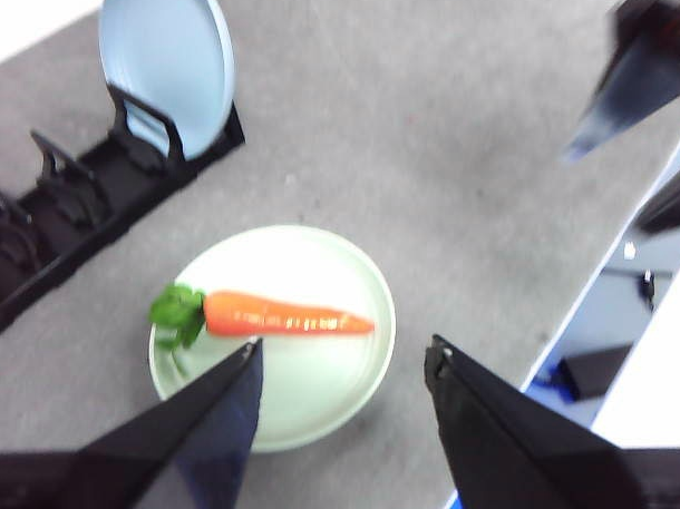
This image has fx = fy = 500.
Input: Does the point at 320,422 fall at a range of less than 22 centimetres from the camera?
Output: no
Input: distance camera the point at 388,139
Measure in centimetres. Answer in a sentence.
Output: From the viewpoint of this photo, the point at 388,139 is 56.5 centimetres away.
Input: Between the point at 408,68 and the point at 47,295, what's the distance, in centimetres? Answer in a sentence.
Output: Going straight from the point at 408,68 to the point at 47,295 covers 47.5 centimetres.
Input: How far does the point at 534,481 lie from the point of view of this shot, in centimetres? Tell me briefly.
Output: The point at 534,481 is at a depth of 7.5 centimetres.
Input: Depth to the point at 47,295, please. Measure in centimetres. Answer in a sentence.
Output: The camera is separated from the point at 47,295 by 48.0 centimetres.
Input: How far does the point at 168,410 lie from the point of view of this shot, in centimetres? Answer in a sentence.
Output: Along the camera's viewing axis, the point at 168,410 is 9.2 centimetres out.
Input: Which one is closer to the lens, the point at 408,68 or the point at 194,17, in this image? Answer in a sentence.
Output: Between the point at 408,68 and the point at 194,17, the lens is nearest to the point at 194,17.
